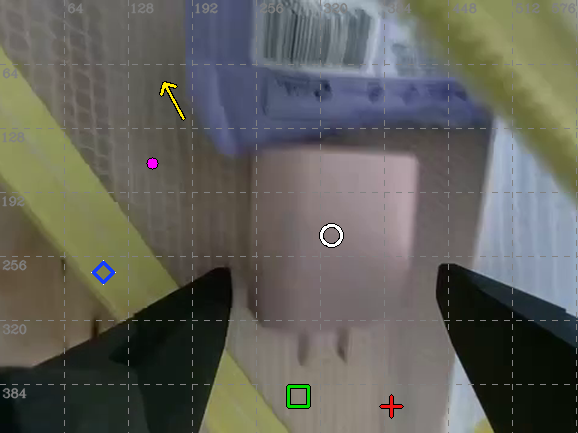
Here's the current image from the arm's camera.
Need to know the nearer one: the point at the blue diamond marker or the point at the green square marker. the point at the blue diamond marker
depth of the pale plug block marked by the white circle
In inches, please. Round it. ~4 inches
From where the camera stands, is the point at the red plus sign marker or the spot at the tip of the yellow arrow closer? the spot at the tip of the yellow arrow
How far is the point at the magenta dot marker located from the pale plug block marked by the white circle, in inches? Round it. ~2 inches
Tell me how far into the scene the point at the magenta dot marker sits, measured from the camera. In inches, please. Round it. ~4 inches
